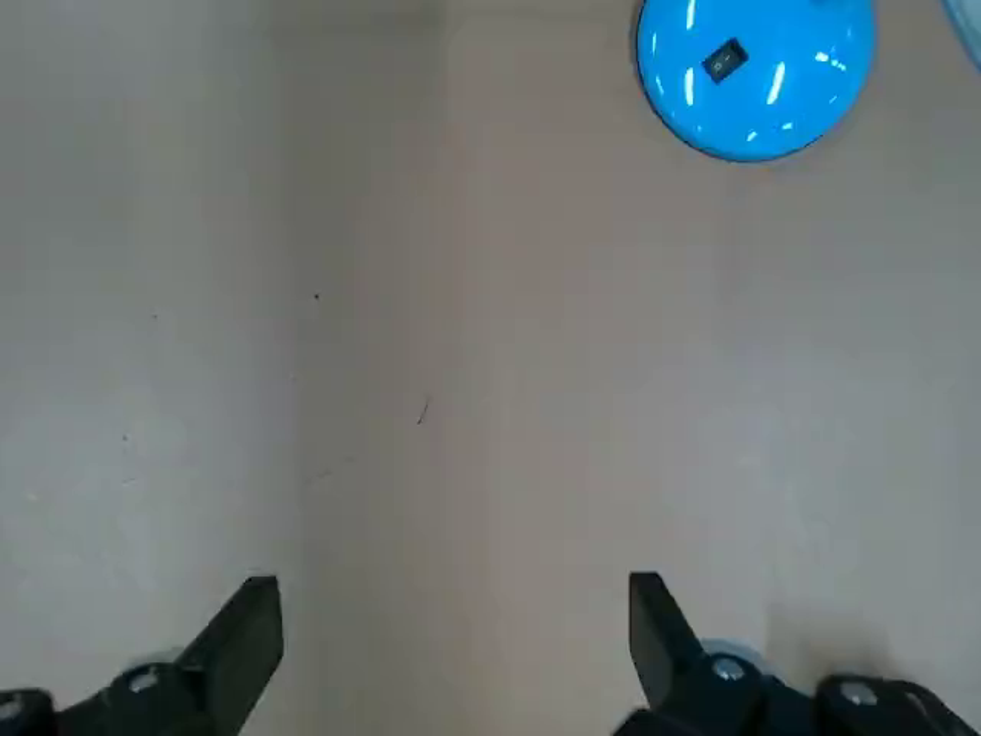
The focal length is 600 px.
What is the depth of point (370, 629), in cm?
38.9
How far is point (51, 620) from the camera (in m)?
0.388
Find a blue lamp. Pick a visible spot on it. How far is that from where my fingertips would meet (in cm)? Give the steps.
Where the fingertips would meet: at (460, 578), depth ≈ 15.6 cm
Blue lamp: at (747, 80), depth ≈ 33.5 cm
Ahead = object depth - fingertip depth = 33.5 - 15.6 = 17.9 cm
Right of the fingertips ≈ 15.3 cm
Down from the fingertips ≈ -22.0 cm
Total distance = √(ahead² + right² + down²) = √(17.9² + 15.3² + (-22.0)²) = 32.2 cm
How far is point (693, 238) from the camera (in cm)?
36.7
